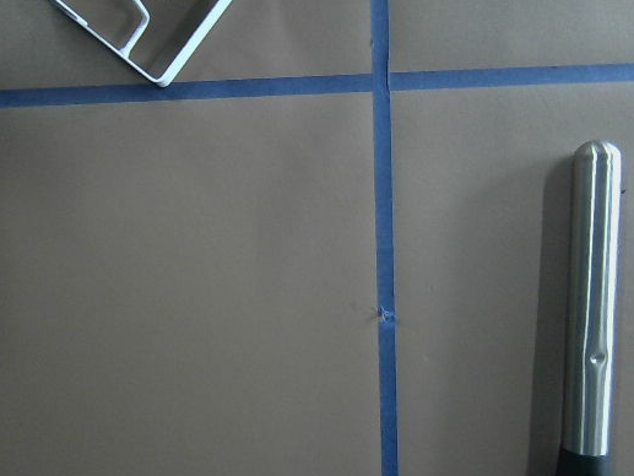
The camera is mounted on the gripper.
camera range to pixel (355, 347): 334 mm
camera range to pixel (239, 158): 326 mm
camera range to pixel (548, 287): 336 mm
camera range to pixel (229, 378): 332 mm
camera range to pixel (442, 347): 335 mm
camera range to pixel (324, 326): 333 mm
